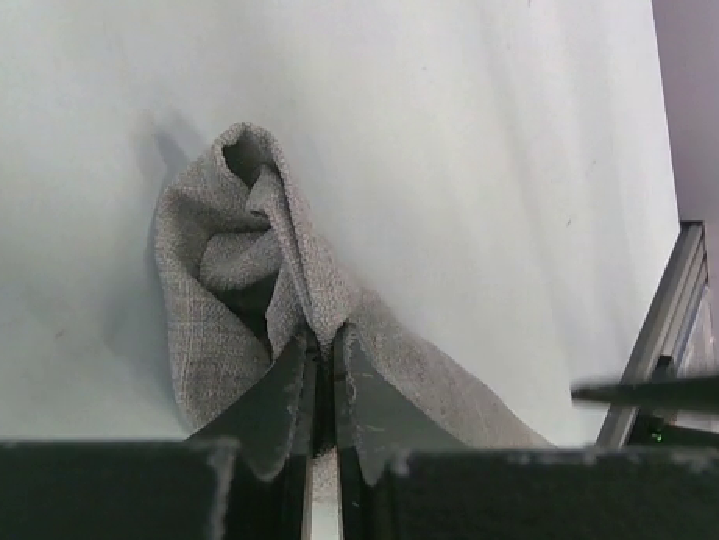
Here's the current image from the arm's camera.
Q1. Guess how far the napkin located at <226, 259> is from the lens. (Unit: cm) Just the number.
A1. 16.2

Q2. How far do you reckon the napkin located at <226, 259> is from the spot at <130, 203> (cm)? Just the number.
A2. 2.8

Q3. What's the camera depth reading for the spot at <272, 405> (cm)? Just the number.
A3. 9.4

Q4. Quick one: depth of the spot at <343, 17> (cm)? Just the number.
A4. 21.3

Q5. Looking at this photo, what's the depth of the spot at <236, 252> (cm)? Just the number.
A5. 16.2

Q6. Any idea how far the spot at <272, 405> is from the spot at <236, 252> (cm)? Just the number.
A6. 7.5

